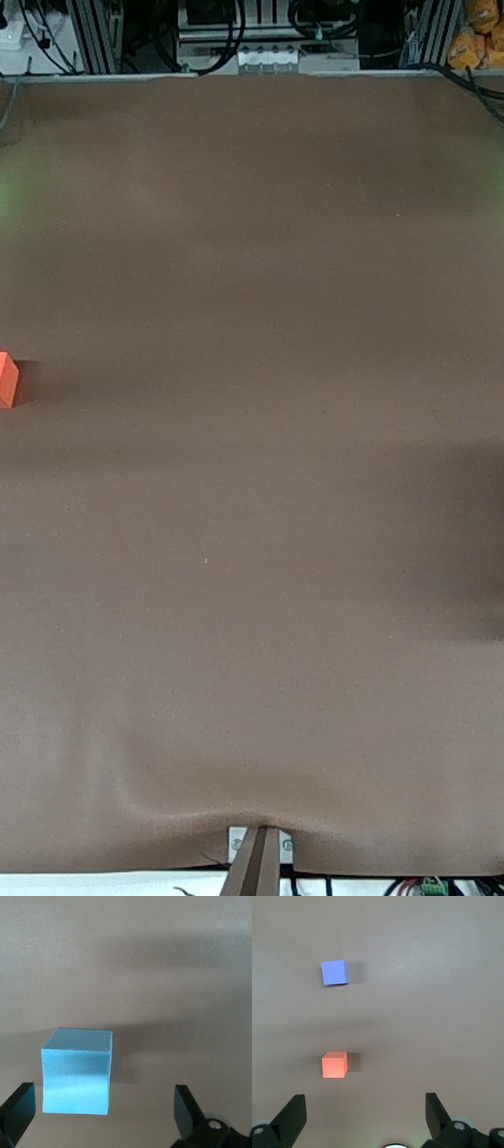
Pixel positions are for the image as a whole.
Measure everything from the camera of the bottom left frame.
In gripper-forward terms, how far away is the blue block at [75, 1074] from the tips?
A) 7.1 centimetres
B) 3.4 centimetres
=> B)
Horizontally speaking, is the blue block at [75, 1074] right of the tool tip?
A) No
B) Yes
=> A)
